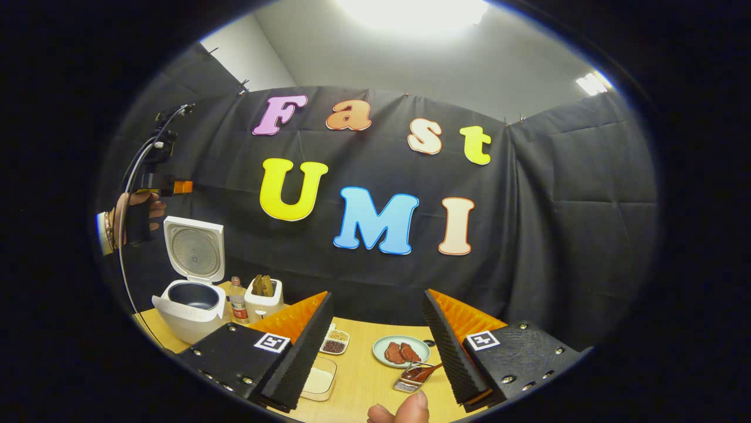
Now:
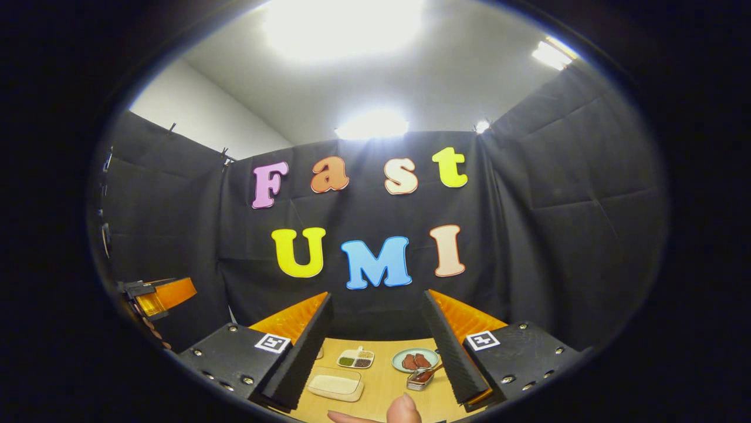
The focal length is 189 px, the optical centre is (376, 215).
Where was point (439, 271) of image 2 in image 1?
[443, 247]
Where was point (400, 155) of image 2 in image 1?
[429, 118]
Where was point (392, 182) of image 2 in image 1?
[415, 138]
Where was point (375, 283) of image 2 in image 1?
[369, 245]
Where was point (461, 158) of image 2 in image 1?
[488, 140]
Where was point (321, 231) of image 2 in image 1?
[323, 168]
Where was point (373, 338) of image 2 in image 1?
[350, 315]
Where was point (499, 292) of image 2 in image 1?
[498, 285]
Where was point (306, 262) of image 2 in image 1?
[294, 201]
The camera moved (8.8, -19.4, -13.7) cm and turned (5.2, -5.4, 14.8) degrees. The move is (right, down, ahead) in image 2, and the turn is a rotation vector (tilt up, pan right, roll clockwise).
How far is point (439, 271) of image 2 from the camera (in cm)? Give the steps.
Same point in image 1: (443, 247)
Lens distortion: too large to triangulate
Depth: about 89.8 cm
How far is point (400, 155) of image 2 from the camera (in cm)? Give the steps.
Same point in image 1: (429, 118)
Lens distortion: too large to triangulate
Depth: about 105.3 cm
